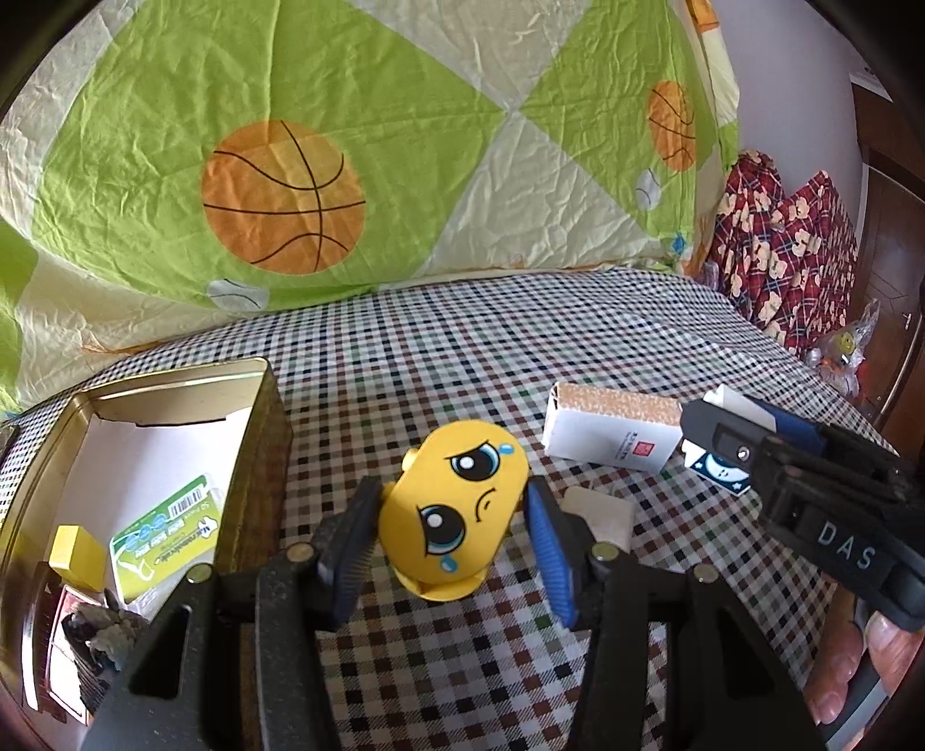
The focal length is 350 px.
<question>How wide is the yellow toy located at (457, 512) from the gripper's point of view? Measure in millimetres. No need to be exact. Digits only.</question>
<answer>38</answer>
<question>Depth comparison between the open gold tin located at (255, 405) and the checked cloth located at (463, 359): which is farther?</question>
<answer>checked cloth</answer>
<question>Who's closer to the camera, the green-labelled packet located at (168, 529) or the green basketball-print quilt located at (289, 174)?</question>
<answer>green-labelled packet</answer>
